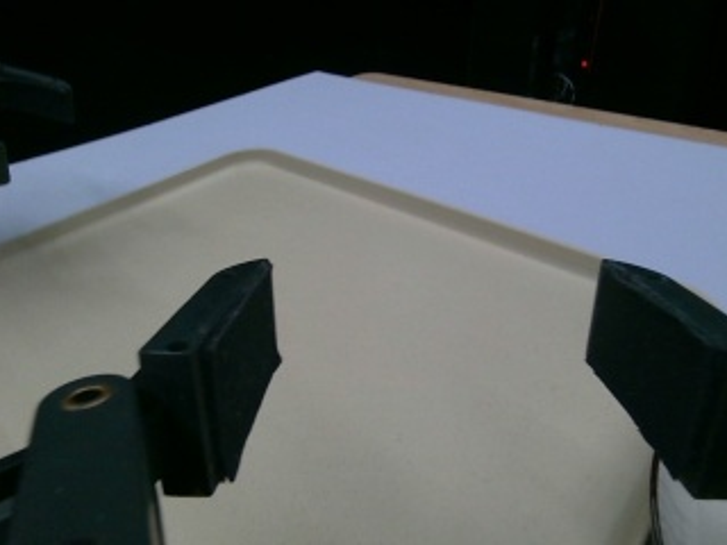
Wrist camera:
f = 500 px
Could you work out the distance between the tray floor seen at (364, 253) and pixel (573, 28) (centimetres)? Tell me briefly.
Roughly 168 centimeters in a straight line.
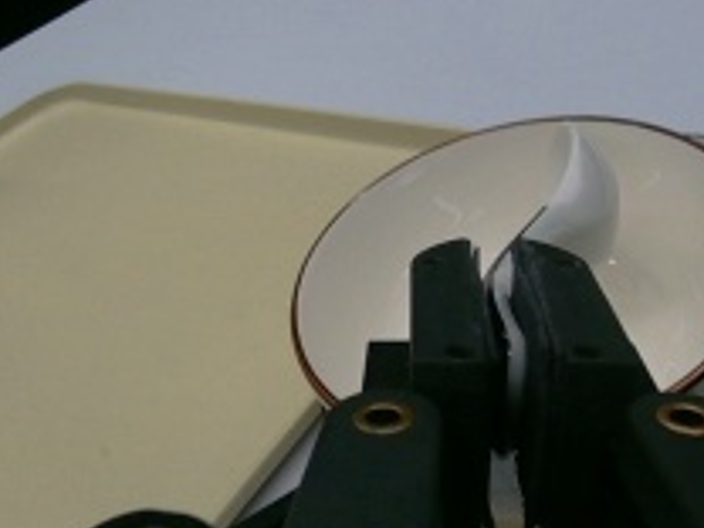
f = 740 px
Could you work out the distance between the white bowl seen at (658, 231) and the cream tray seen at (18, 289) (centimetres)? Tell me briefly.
Roughly 30 centimeters in a straight line.
